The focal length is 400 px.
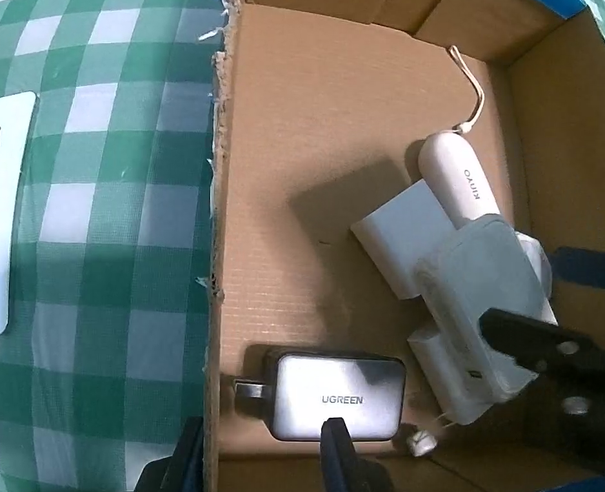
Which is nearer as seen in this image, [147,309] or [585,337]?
[585,337]

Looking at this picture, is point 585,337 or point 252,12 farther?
point 252,12

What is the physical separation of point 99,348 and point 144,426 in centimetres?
4.9

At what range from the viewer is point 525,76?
26.5 centimetres

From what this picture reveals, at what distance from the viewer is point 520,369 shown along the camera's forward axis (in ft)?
0.524

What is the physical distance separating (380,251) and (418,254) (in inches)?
0.83

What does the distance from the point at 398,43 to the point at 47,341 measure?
0.304 meters

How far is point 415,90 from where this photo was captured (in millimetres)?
259

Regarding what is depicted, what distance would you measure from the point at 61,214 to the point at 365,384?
187mm

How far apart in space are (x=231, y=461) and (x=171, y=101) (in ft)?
0.688

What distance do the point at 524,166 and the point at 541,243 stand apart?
0.062m

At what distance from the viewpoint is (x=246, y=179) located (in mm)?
219

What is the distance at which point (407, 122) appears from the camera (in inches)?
9.89

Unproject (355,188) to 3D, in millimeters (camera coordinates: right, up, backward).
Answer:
(31, 35, -233)

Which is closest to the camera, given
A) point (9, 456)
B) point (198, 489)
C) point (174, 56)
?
point (198, 489)

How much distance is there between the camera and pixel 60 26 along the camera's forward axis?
0.217 m

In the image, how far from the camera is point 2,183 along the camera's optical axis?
0.622ft

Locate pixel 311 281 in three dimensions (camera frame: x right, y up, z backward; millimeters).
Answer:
(5, -19, -216)

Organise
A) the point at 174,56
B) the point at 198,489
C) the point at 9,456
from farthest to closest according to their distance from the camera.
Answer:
the point at 174,56 > the point at 9,456 > the point at 198,489

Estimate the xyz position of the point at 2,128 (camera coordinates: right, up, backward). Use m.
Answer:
(-0.187, 0.088, -0.196)

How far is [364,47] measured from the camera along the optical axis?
10.10 inches

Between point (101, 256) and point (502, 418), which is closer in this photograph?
point (101, 256)

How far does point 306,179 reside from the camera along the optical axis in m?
0.227
